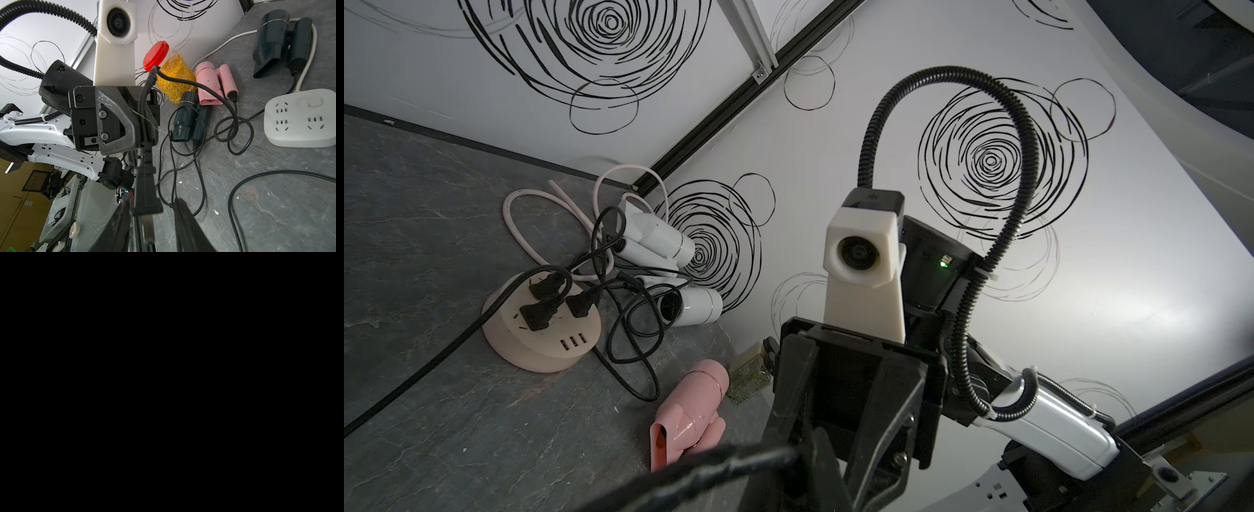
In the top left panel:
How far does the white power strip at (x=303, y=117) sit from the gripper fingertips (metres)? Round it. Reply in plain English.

Measured at the fingertips, my distance to the white power strip at (x=303, y=117) is 0.31 m.

